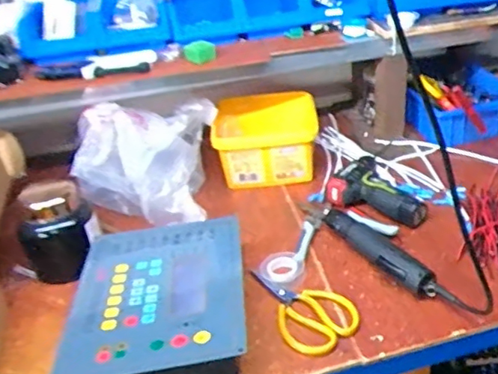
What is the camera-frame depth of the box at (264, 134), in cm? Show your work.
Edge pixels: (209, 136), (317, 136)
True span parallel to the image plane ≈ 20.2 cm
Span in the image = 317 - 209 = 108 px
Focal length ≈ 570 px
Distance from the camera = focal length × true span / span in the image = 570 × 20.2 / 108 = 106.6 cm
